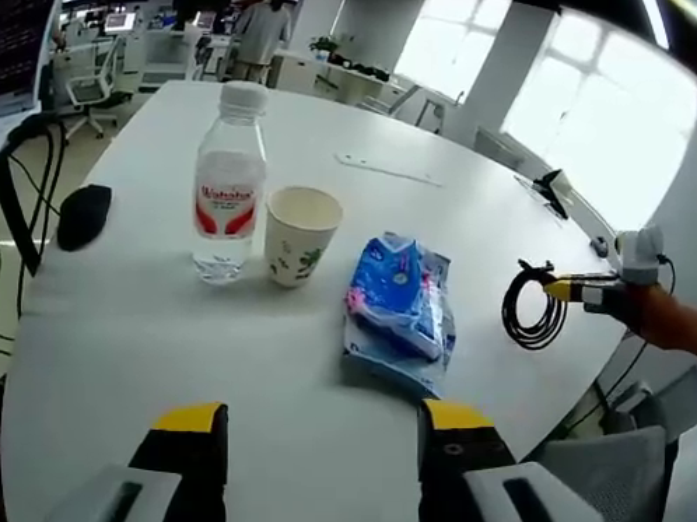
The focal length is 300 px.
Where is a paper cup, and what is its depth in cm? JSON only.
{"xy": [300, 234], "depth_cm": 23.7}
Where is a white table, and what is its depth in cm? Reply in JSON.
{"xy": [147, 347], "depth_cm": 20.6}
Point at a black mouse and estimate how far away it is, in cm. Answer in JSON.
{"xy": [83, 216], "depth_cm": 23.8}
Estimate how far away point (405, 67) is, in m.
3.741
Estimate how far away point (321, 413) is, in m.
0.217
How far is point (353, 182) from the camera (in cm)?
51.3
